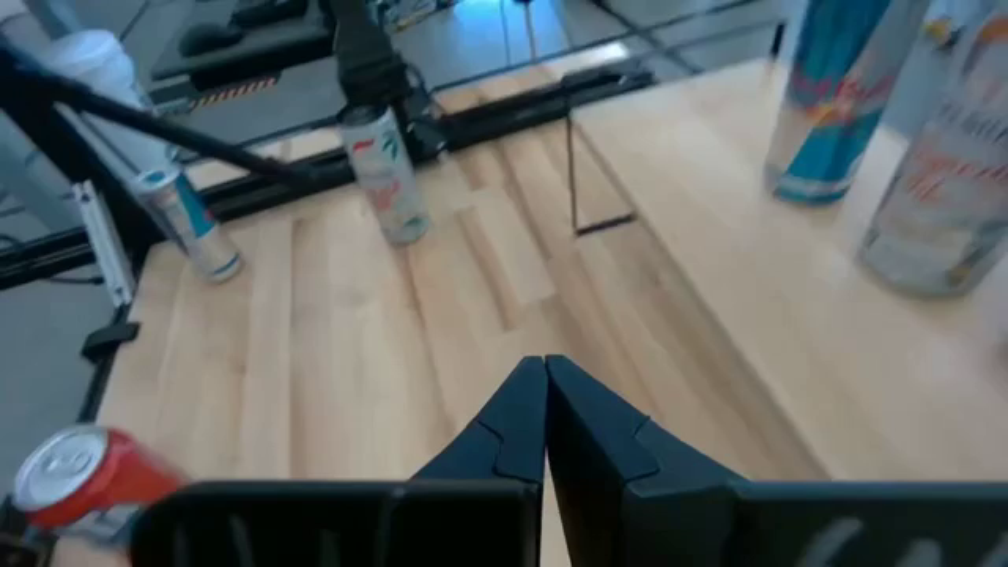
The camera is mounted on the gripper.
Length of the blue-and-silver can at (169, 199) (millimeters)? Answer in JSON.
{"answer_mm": 138}
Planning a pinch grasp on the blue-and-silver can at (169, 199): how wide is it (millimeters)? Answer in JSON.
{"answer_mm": 51}
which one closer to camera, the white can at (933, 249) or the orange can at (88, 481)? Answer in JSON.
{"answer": "white can"}
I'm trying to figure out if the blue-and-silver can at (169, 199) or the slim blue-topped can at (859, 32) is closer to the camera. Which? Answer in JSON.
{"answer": "slim blue-topped can"}
